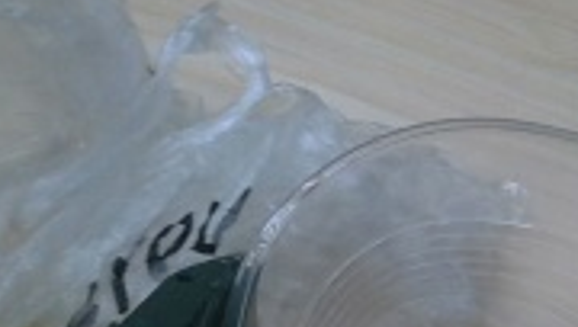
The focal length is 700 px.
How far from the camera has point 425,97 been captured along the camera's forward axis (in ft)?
0.77

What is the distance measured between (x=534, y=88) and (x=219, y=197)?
0.13 meters

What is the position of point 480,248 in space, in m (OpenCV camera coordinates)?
(0.034, 0.015, 0.122)

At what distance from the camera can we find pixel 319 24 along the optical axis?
0.26 metres

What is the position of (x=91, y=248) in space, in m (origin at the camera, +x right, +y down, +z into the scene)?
(-0.037, 0.017, 0.144)

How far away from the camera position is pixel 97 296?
0.14m

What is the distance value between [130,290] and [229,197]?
2.8 cm

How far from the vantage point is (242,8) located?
0.27 metres

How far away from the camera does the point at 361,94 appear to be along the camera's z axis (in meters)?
0.24

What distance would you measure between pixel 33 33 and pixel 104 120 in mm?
28

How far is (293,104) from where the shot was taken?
16.8 centimetres

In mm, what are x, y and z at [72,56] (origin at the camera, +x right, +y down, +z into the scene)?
(-49, -24, 181)

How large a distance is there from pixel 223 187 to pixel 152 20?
13.6cm

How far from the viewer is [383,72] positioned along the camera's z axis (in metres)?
0.24

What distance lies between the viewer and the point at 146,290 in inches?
5.43

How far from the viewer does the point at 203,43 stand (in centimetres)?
18.9

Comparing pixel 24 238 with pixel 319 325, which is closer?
pixel 319 325

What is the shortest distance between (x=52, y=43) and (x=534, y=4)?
0.17m
